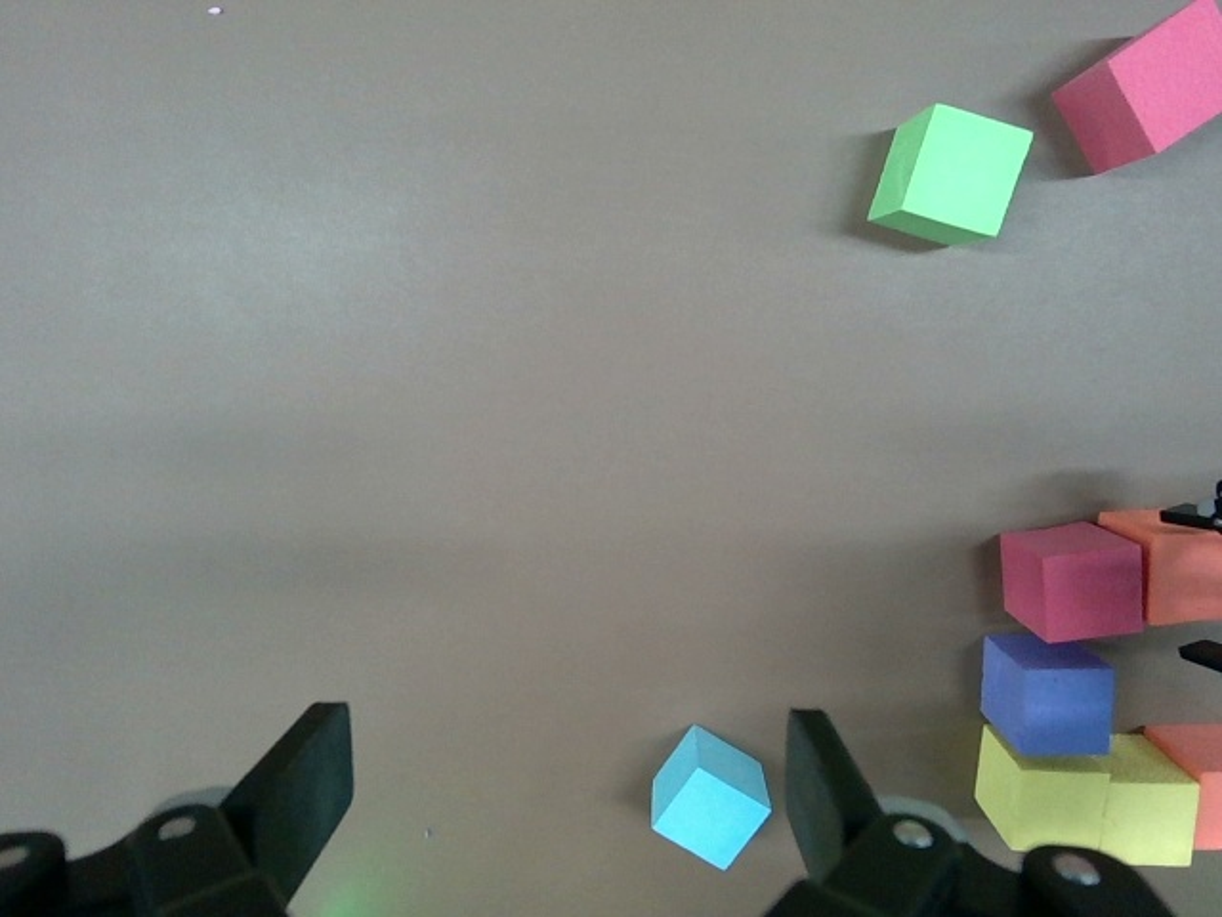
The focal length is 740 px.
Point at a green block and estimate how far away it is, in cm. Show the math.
Location: (957, 161)
Endpoints: (889, 156), (1011, 195)
Span in pixels = sqrt((1011 - 889)**2 + (195 - 156)**2) = 128 px
True span ~ 7.7 cm
Distance = focal length * true span / span in pixels = 740 * 7.7 / 128 = 44.5 cm
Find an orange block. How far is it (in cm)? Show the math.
Location: (1180, 558)
Endpoints: (1159, 522), (1159, 623)
Span in pixels = 623 - 522 = 101 px
True span ~ 6.4 cm
Distance = focal length * true span / span in pixels = 740 * 6.4 / 101 = 46.9 cm
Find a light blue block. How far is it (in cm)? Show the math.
Location: (711, 791)
Endpoints: (662, 768), (758, 828)
Span in pixels = sqrt((758 - 662)**2 + (828 - 768)**2) = 113 px
True span ~ 8.0 cm
Distance = focal length * true span / span in pixels = 740 * 8.0 / 113 = 52.4 cm
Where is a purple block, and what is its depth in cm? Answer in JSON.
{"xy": [1045, 692], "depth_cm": 48.1}
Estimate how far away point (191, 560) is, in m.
0.556
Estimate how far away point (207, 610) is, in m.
0.564
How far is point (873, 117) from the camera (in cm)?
47.4
